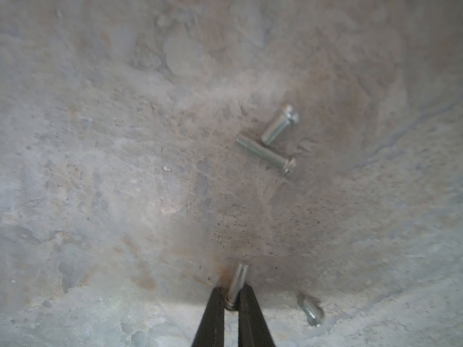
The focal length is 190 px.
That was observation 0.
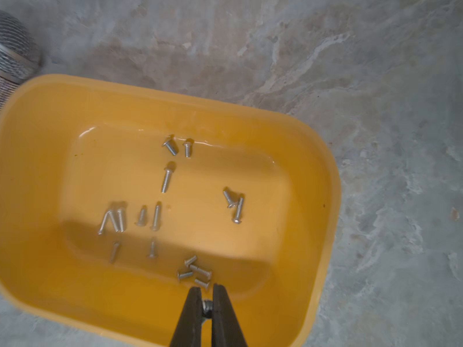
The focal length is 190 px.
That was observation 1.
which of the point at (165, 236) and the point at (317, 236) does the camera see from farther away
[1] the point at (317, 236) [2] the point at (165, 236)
2
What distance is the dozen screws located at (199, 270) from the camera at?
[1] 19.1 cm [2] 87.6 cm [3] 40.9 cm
1
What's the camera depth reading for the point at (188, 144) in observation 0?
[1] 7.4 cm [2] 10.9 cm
1
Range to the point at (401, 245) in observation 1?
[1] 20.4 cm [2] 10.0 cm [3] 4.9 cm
1
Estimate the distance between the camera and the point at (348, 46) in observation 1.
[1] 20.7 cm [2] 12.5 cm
1
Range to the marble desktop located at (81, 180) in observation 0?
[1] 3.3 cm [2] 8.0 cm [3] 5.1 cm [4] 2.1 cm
2
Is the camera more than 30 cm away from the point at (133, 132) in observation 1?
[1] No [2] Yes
1
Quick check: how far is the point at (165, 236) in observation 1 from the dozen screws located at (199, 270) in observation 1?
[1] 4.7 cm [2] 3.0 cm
1
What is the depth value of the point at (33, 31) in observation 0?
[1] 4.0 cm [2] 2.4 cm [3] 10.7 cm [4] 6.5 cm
4
